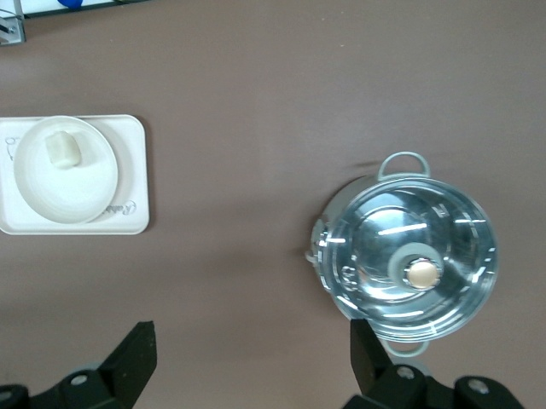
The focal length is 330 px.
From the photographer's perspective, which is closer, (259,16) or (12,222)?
(259,16)

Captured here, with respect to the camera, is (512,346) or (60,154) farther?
(512,346)

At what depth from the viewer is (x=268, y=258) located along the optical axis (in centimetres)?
61.3

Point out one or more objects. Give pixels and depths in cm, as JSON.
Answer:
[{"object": "tray", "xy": [128, 170], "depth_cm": 60.9}, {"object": "lidded pot", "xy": [409, 265], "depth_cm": 42.0}, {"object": "plate", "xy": [43, 188], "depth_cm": 62.1}, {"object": "bun", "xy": [64, 151], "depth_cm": 56.6}]

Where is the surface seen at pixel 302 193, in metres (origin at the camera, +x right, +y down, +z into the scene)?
(0.049, -0.022, 0.595)

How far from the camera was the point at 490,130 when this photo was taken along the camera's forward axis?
0.562 metres

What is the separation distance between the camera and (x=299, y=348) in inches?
24.71

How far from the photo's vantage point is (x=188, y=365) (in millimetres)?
645

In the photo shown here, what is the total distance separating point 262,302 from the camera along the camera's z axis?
24.50 inches

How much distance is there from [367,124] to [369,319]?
0.322 metres

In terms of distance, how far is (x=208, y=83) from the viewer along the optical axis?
58.5 cm

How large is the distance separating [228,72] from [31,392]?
75.0cm

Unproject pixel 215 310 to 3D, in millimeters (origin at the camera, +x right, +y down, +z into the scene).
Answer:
(-114, 200, 630)

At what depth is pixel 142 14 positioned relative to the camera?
0.580 meters

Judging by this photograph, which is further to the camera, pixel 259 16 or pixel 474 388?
pixel 259 16

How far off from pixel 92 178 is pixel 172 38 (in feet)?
0.967

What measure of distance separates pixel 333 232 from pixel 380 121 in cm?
23.2

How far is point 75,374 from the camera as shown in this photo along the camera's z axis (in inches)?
4.12
